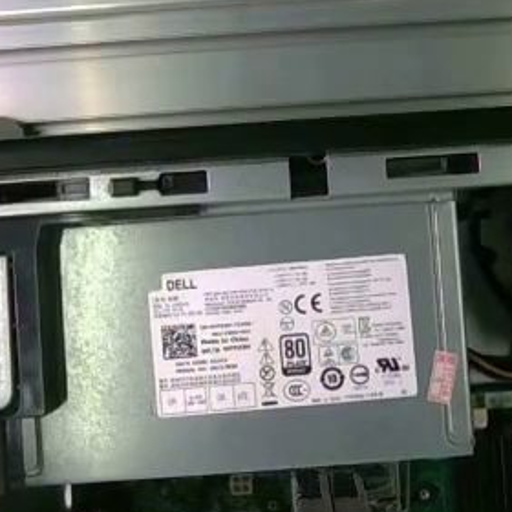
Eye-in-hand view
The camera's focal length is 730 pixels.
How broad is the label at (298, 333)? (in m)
0.042 m.
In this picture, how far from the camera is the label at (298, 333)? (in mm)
215 mm.
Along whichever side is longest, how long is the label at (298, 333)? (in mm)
77 mm.
